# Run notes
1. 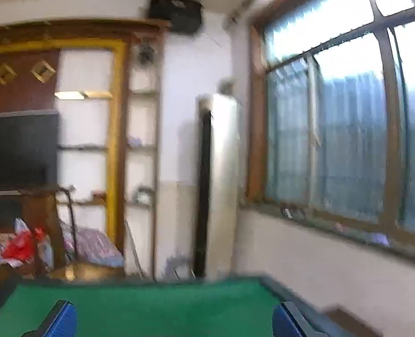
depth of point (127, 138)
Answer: about 2.26 m
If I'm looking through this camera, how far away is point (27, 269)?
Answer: about 1.56 m
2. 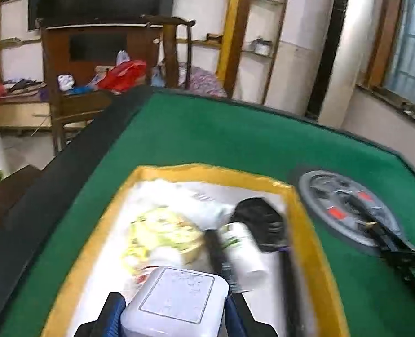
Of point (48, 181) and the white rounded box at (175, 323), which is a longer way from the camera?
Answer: point (48, 181)
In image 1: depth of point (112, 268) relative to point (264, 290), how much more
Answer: about 0.98 m
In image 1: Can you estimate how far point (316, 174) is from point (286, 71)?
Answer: about 0.93 m
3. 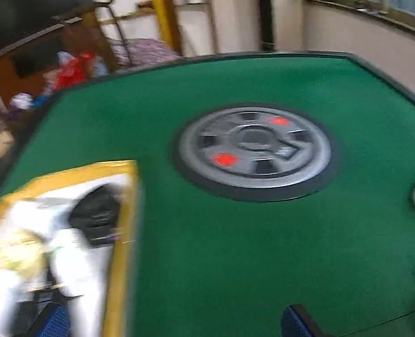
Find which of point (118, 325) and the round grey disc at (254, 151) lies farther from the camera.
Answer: the round grey disc at (254, 151)
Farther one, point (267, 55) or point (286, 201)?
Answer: point (267, 55)
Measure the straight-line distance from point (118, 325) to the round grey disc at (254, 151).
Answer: about 0.26 m
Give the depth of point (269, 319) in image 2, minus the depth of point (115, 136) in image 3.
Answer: -0.21 m
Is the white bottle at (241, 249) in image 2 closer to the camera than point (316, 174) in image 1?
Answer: yes
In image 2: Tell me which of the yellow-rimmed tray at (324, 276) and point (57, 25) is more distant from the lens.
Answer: point (57, 25)
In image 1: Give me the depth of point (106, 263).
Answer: about 1.89 m
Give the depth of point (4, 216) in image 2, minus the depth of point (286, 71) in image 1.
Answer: -1.92 m
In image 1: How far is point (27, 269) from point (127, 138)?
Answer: about 1.33 m
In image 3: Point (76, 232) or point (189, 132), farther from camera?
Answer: point (189, 132)
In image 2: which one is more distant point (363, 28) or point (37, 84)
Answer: point (37, 84)
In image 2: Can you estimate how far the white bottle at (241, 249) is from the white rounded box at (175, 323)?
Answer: about 0.15 m
